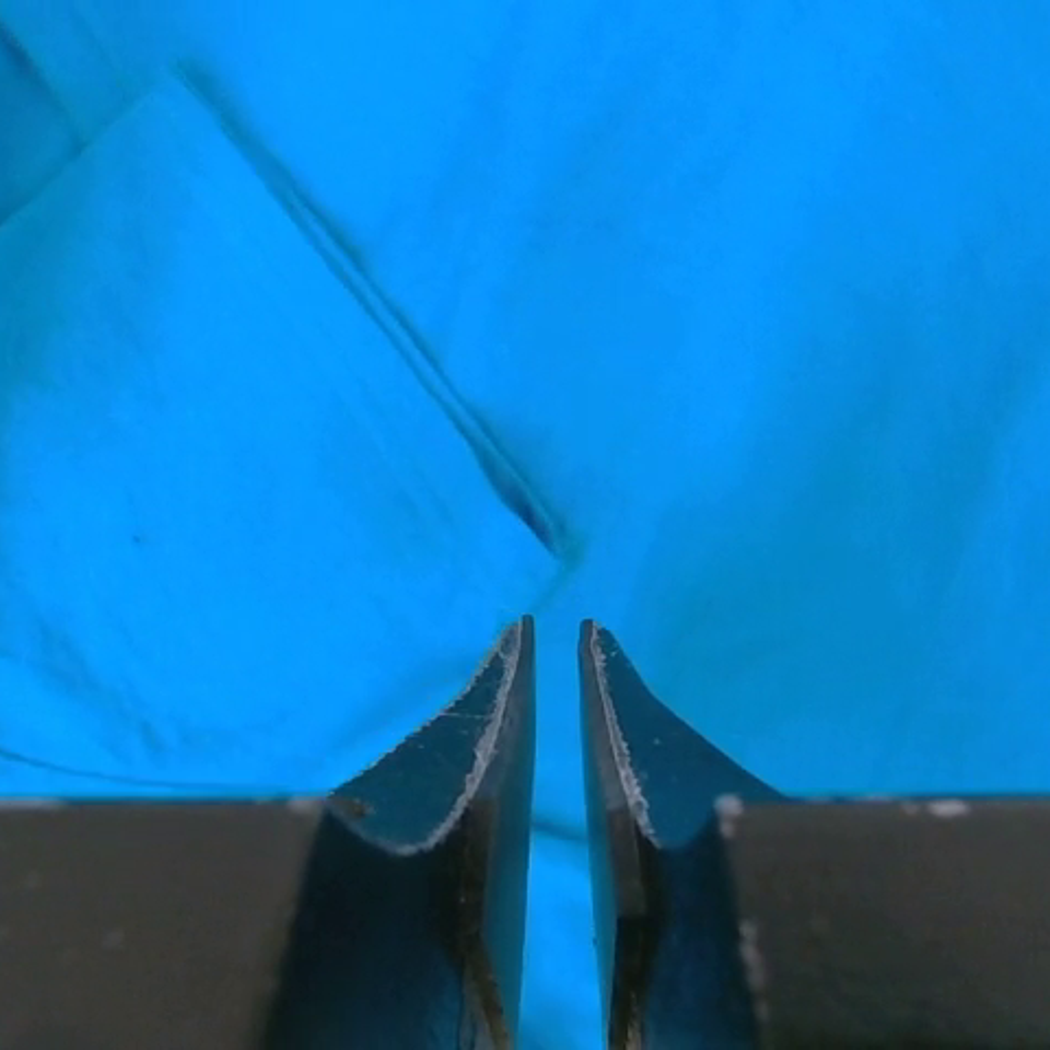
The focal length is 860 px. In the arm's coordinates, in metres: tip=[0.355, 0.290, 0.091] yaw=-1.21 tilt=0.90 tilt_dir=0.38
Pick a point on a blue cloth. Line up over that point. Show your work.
Blue cloth: at (812, 344)
Going straight down, the gripper lands at: (566, 616)
Gap right in the picture ~ 0.063 m
Gap up in the picture ~ 0.069 m
Picture right, in the arm's axes = (cos(yaw), sin(yaw)) = (cos(-1.21), sin(-1.21)) = (0.353, -0.936)
Picture up, in the arm's axes = (-sin(yaw), cos(yaw)) = (0.936, 0.353)
Move = gap right * picture right + gap up * picture up = 0.063 * (0.353, -0.936) + 0.069 * (0.936, 0.353) = (0.087, -0.035) m
Target = tip + move = (0.355, 0.290) + (0.087, -0.035) = (0.442, 0.255) m
Length of the move = sqrt(0.087**2 + (-0.035)**2) = 0.094 m
Lined up to begin with (within 0.02 m)? 0.094 >= 0.02, so no
